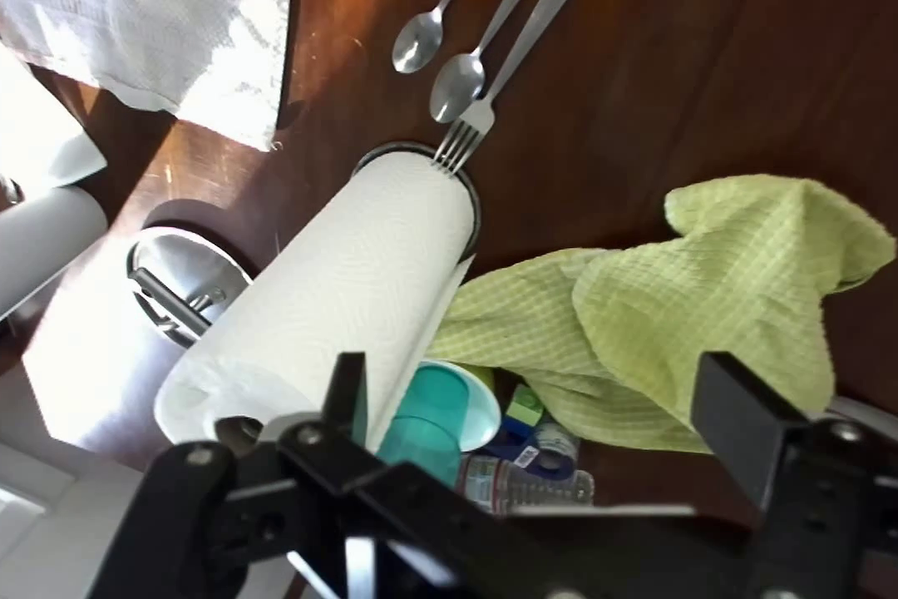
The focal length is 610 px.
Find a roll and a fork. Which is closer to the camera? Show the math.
Roll: pixel (352, 292), depth ~ 35.7 cm
Fork: pixel (471, 127), depth ~ 48.1 cm
Comparison: 35.7 < 48.1
Closer to the camera: roll
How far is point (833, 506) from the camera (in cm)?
8.7
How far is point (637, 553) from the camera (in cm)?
8.7
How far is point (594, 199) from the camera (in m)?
0.492
